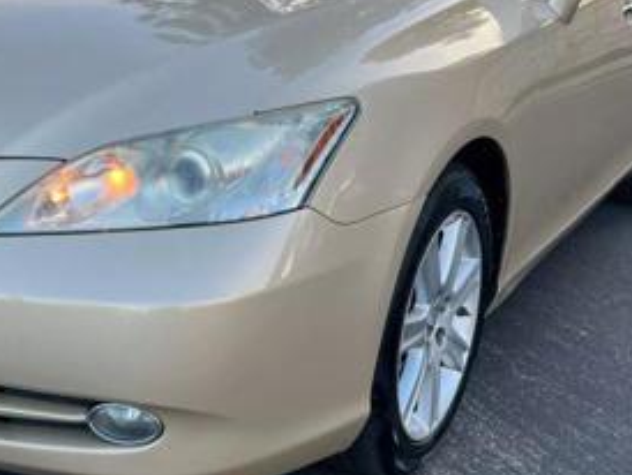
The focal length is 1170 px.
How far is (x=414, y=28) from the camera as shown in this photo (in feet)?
8.79

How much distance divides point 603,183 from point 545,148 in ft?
3.29

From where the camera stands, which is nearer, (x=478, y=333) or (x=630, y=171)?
(x=478, y=333)

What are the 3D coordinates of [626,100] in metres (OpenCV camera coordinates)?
(1.08, -0.49, 4.28)

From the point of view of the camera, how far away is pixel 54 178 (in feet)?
6.91

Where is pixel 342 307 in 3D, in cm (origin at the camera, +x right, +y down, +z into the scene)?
(5, 13, 229)

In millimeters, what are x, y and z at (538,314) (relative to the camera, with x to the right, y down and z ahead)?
(753, 261, 4171)

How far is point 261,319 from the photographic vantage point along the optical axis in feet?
6.95

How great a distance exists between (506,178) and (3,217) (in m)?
1.46

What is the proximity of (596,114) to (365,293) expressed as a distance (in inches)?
71.3

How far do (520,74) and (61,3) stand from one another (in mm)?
1182

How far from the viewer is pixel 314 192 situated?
2210 millimetres

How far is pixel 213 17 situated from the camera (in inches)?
103

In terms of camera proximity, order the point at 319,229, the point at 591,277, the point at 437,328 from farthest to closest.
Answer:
the point at 591,277
the point at 437,328
the point at 319,229

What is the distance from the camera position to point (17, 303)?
2018mm

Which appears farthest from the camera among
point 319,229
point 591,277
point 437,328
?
point 591,277

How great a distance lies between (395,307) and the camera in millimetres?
2525

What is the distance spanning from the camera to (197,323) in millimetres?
2047

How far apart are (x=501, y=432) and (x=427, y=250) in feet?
2.65

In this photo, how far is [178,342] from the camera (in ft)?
6.70

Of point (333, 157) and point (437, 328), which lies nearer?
point (333, 157)

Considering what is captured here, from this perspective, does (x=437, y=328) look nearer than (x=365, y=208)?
No

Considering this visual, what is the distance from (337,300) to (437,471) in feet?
2.94
